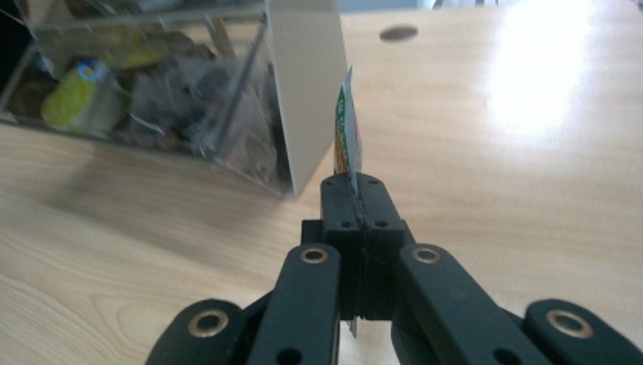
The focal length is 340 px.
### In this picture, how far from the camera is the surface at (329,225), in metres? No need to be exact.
0.08 m.

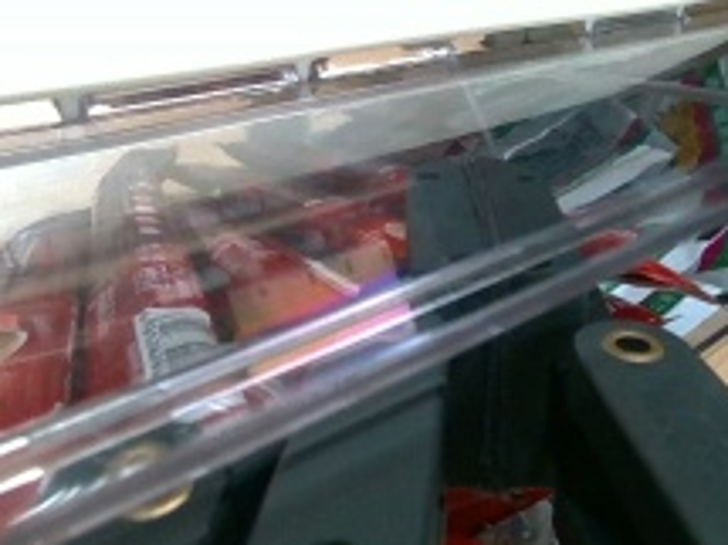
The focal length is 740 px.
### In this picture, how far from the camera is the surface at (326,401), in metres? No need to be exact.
0.07 m.

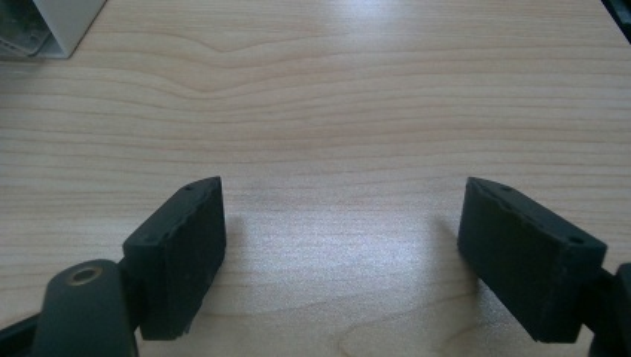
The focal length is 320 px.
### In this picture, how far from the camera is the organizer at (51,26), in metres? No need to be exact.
0.14 m.

